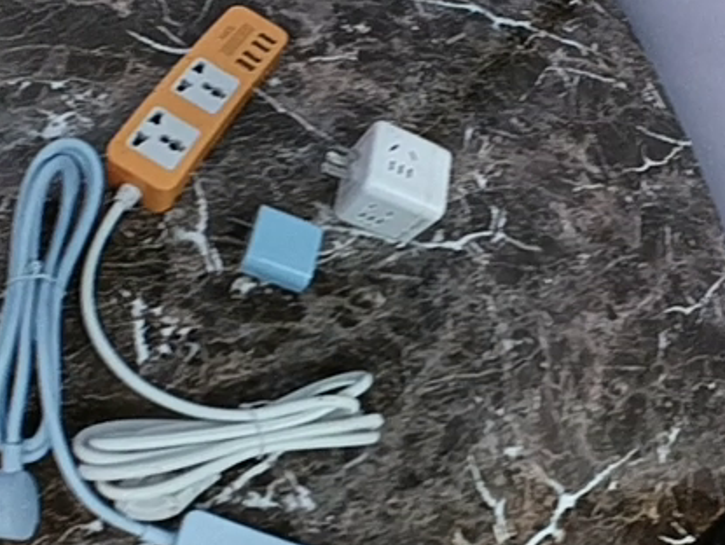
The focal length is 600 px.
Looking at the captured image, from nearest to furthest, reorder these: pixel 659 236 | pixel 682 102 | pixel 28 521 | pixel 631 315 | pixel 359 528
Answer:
pixel 28 521
pixel 359 528
pixel 631 315
pixel 659 236
pixel 682 102

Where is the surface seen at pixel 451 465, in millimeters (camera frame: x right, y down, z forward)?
(61, 131, 390)

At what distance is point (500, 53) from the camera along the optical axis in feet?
1.832

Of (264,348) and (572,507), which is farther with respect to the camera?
(572,507)

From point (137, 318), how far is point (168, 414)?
0.059 m

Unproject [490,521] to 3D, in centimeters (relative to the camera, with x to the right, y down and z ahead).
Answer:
(9.0, 17.4, 38.9)

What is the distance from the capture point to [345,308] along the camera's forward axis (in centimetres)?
39.4

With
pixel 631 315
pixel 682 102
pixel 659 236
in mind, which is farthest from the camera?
pixel 682 102

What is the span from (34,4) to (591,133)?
524mm

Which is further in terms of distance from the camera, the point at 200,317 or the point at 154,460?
the point at 200,317

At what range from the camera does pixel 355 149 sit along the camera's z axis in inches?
15.76

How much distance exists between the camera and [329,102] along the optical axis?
444 millimetres

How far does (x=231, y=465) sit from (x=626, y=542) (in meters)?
0.340

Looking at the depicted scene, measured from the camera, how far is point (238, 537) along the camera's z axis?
0.955 feet

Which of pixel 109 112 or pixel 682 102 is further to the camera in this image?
pixel 682 102

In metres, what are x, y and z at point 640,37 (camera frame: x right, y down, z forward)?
(0.411, -0.361, 0.790)

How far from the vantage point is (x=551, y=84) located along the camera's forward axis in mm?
578

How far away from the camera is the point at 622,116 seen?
625 mm

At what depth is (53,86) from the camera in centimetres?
35.2

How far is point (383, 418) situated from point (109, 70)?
30.0cm

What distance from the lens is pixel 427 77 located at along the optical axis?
0.499 m

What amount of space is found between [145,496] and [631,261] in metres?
0.479

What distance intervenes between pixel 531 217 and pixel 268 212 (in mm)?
244
